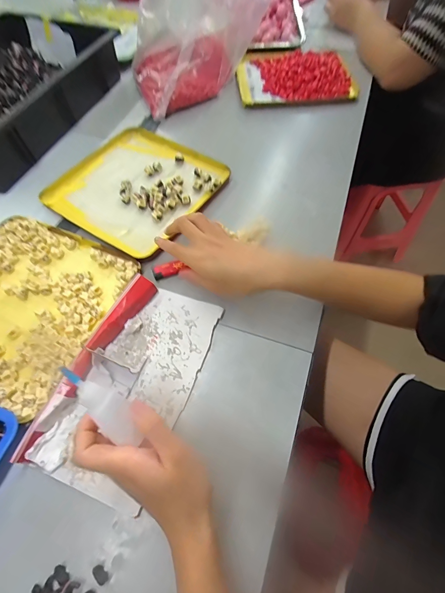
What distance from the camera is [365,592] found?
1.399 feet

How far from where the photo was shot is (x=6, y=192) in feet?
1.723

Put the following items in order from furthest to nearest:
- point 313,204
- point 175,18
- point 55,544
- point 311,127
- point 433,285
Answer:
point 313,204 → point 311,127 → point 175,18 → point 433,285 → point 55,544

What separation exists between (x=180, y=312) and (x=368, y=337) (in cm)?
31.9

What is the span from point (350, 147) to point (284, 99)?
0.196m

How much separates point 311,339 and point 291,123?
20.66 inches

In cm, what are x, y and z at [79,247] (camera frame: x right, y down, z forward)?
(-21.5, -7.4, 44.8)

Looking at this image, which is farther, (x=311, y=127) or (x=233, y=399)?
(x=311, y=127)

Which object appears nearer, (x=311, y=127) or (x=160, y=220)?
(x=160, y=220)

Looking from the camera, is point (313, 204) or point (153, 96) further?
point (313, 204)

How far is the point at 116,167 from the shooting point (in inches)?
20.89

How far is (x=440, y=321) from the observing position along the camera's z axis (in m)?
0.310

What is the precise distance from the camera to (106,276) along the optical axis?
0.431 meters

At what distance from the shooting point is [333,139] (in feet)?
2.233

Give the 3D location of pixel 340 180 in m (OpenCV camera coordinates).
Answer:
(0.302, -0.296, 0.759)

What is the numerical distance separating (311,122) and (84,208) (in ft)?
1.670

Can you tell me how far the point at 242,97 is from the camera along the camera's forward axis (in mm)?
633

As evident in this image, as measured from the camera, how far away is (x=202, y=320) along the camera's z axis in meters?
0.385

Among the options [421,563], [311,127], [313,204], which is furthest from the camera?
[313,204]

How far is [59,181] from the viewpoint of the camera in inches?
20.24

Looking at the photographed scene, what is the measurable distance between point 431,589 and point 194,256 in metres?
0.547

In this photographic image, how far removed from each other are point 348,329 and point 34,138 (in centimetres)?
63.8

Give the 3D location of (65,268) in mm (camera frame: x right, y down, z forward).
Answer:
(-234, -42, 444)
